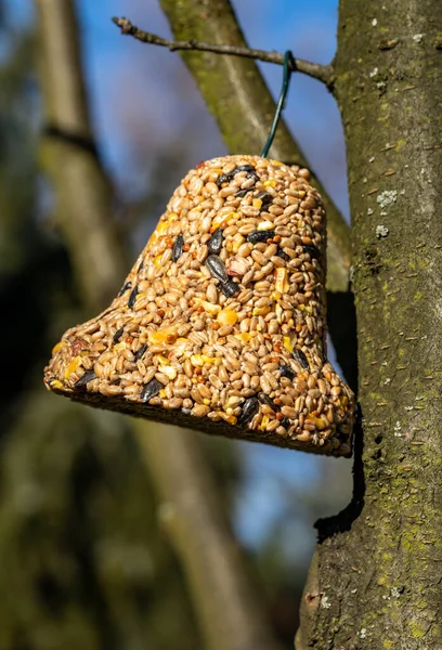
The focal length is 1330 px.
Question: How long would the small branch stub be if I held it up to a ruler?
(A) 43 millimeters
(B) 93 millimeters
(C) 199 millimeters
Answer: B

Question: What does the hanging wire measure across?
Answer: 3 millimeters.

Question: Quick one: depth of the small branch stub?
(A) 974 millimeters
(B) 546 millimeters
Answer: B

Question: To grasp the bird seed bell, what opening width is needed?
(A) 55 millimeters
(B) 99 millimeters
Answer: B

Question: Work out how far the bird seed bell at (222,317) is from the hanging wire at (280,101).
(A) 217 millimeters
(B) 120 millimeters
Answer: B

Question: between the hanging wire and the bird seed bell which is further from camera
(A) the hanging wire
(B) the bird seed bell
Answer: A

